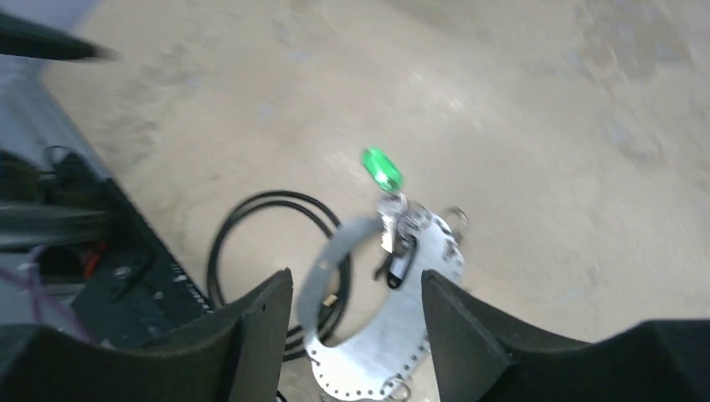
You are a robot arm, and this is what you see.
Q1. how far are the fingertips from the perforated metal plate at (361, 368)? Reply in plain English.
A1. Measured at the fingertips, my distance to the perforated metal plate is 19.5 centimeters.

